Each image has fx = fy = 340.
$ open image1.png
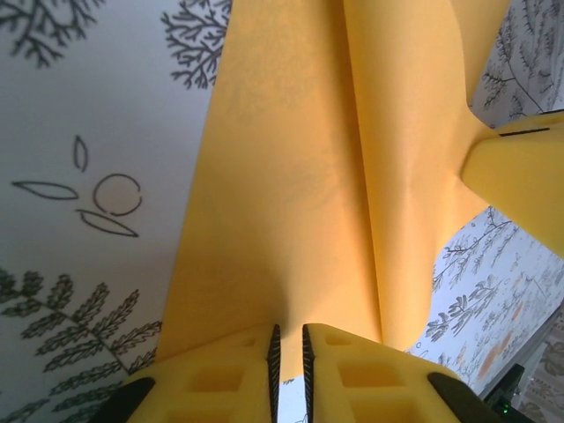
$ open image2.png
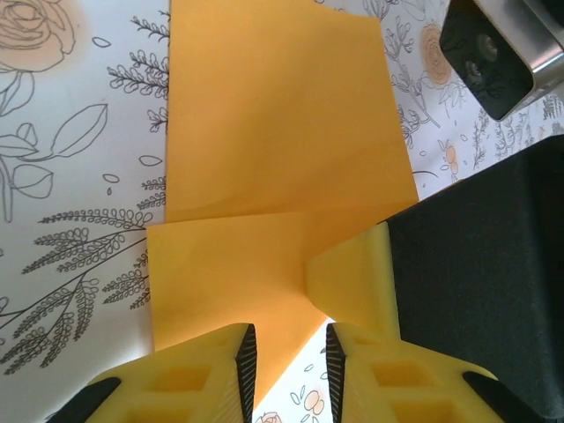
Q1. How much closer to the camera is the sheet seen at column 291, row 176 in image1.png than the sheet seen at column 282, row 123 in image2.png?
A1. 6.4 cm

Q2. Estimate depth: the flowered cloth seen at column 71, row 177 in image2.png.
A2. 9.6 cm

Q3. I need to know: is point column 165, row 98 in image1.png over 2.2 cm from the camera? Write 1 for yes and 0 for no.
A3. 1

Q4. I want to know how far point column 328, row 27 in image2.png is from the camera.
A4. 16.0 cm

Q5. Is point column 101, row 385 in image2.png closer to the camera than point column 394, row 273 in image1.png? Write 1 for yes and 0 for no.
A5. 1

